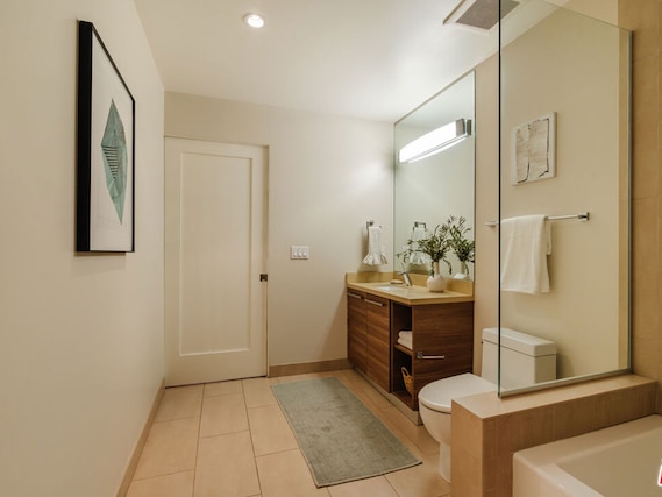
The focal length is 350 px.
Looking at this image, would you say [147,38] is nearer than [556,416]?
No

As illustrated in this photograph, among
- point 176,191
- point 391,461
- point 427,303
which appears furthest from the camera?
point 176,191

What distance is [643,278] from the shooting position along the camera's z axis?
149 cm

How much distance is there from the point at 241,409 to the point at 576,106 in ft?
9.07

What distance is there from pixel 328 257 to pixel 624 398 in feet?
7.82

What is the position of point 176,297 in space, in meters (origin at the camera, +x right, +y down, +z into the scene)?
(-1.31, 0.42, 3.03)

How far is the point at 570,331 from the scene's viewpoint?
1.59 meters

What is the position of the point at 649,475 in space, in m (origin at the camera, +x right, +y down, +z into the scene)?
(1.17, 0.84, 1.26)

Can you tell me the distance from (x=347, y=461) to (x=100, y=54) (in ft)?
7.23

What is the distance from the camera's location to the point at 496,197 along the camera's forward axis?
89.9 inches

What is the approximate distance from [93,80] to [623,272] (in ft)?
7.43

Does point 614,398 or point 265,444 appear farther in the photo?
point 265,444

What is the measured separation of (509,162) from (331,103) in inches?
78.2

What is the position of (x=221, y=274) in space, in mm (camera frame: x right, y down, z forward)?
(-969, 227, 3152)

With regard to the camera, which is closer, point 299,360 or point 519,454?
point 519,454

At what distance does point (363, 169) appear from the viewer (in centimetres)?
349

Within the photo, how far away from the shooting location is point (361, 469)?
6.12 ft

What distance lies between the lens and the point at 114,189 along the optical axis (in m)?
1.51

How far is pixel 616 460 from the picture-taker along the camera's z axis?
1.22 m

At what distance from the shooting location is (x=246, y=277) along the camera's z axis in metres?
3.21

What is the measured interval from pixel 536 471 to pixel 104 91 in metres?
2.04

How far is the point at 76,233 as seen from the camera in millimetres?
1173

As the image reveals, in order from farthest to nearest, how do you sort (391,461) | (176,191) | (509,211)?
(176,191) → (391,461) → (509,211)
